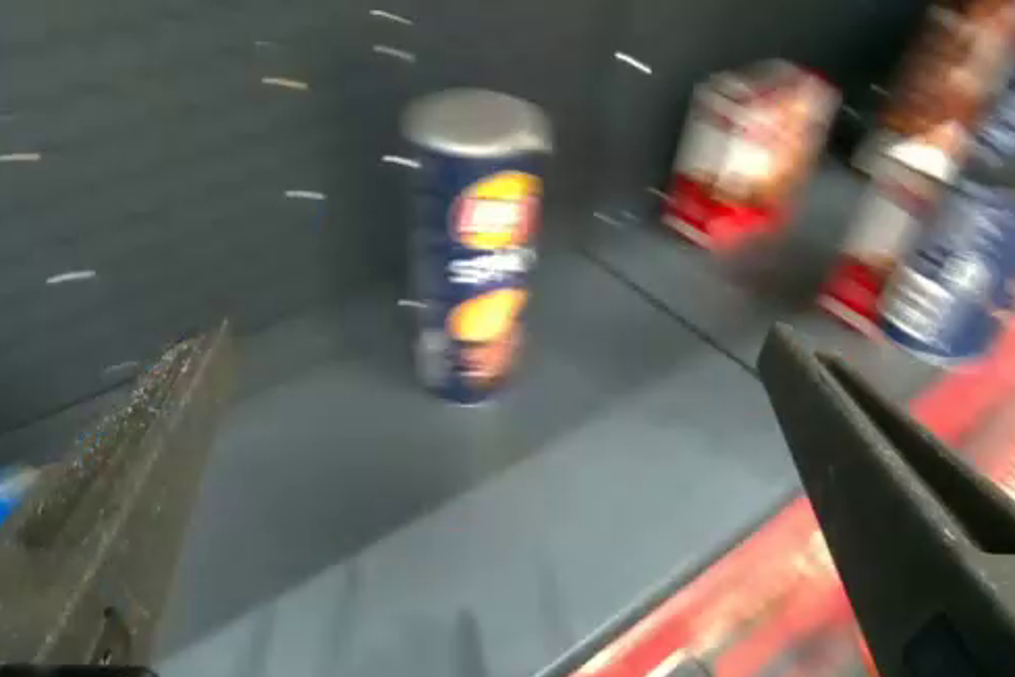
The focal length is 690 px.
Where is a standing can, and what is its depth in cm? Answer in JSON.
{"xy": [478, 250], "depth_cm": 41.3}
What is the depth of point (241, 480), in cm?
44.8
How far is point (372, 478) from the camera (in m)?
0.450
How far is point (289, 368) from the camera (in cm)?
51.2
